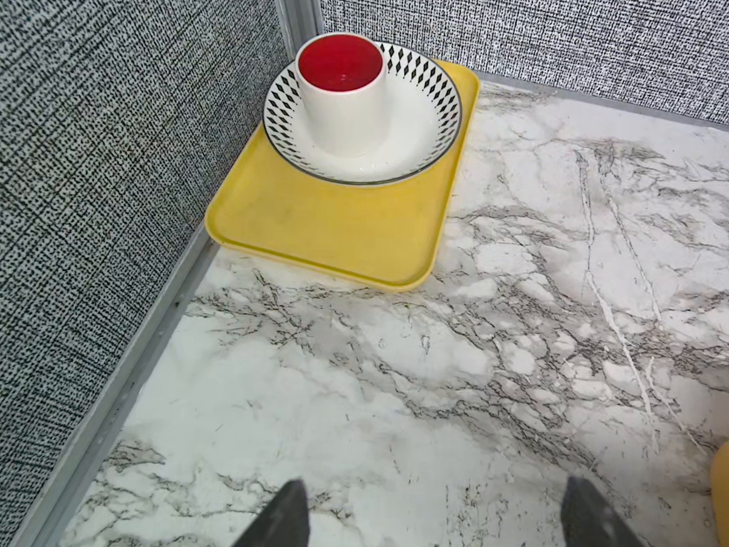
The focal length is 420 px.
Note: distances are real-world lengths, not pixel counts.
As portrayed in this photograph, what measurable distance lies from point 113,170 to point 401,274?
24.7 cm

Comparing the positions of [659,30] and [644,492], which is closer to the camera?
[644,492]

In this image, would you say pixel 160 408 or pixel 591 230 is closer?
pixel 160 408

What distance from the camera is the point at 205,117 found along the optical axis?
1.513 ft

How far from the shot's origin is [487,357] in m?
0.343

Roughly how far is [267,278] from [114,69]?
0.615 ft

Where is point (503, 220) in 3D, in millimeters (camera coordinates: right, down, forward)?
(141, -49, 403)

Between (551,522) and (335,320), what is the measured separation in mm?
299

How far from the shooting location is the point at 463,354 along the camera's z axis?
13.62 inches

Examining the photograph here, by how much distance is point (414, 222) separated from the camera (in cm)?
40.5

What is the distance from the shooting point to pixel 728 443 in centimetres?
27.5

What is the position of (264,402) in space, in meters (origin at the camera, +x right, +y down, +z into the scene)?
(-0.073, 0.093, 0.344)

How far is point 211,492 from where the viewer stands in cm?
31.9

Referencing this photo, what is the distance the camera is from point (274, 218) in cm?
41.7

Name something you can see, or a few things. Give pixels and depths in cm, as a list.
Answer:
- patterned bowl [421, 137]: 44.0 cm
- white cup [341, 97]: 37.3 cm
- flat yellow tray [335, 229]: 40.6 cm

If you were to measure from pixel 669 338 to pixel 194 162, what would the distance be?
0.483 m

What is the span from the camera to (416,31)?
53.1 cm

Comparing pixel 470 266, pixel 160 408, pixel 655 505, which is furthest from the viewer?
pixel 470 266
